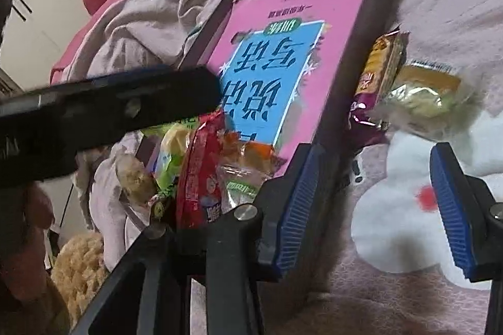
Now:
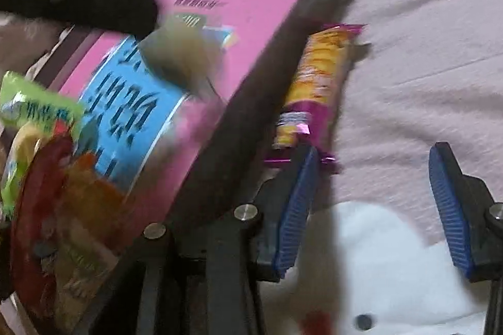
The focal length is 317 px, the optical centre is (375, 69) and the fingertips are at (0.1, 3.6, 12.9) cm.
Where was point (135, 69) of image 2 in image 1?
[253, 70]
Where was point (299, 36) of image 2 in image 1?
[377, 11]
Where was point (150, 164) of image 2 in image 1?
[286, 125]
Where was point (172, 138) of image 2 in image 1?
[300, 103]
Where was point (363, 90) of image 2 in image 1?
[428, 32]
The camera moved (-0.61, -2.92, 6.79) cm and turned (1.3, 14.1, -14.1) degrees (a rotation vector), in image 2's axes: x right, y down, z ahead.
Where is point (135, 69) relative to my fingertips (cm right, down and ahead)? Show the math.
Match in image 1: (253, 70)
Lens distortion: too large to triangulate
Estimated depth ≈ 18.0 cm
Right of the camera ≈ -17.2 cm
Down from the camera ≈ 0.0 cm
From the fingertips = (right, down, depth) - fingertips = (-17.2, 0.0, 18.0) - (0.1, 3.6, 12.9) = (-17.3, -3.6, 5.1) cm
Between the fingers? no
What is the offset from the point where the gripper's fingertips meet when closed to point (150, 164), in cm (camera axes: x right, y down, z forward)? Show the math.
Match in image 1: (286, 125)
Lens distortion: too large to triangulate
Estimated depth ≈ 13.2 cm
Right of the camera ≈ -12.0 cm
Down from the camera ≈ 5.0 cm
From the fingertips = (right, down, depth) - fingertips = (-12.0, 5.0, 13.2) - (0.1, 3.6, 12.9) = (-12.1, 1.4, 0.3) cm
Between the fingers? no
